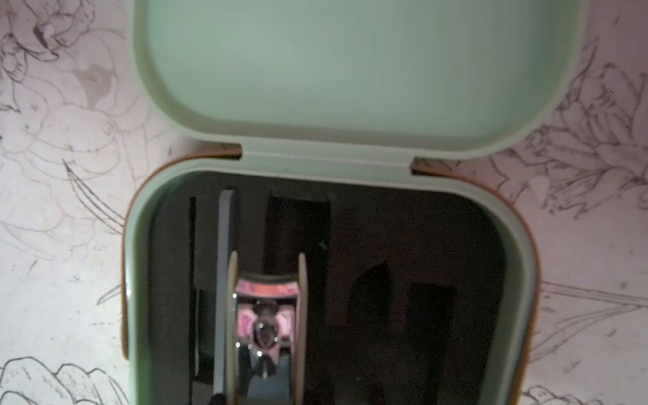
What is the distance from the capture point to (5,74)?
0.099 m

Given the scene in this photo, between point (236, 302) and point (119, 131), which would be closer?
point (236, 302)

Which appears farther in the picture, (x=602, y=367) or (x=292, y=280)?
(x=602, y=367)

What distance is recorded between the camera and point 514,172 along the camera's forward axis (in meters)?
0.109

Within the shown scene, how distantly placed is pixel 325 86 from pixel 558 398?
116 mm

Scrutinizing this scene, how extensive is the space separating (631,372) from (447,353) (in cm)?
5.9

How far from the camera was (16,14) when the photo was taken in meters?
0.097

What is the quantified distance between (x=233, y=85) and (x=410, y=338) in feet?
0.285

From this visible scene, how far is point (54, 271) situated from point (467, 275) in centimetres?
13.7

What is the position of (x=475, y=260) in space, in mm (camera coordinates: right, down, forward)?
(39, 15, 102)

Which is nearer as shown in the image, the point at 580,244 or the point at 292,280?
the point at 292,280

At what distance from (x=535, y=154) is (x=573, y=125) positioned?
0.43 inches

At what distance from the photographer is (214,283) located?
0.326ft

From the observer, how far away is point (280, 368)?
85 millimetres

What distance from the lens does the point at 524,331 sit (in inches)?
4.10

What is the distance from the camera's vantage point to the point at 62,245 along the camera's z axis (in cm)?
10.9

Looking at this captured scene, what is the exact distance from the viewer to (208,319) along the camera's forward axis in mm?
103

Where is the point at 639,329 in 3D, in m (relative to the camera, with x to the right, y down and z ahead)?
(0.090, 0.035, 0.119)

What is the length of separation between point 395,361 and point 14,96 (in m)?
0.146

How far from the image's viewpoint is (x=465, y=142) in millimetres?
106

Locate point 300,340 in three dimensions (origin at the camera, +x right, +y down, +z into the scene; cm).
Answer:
(-0.6, 3.2, 8.5)
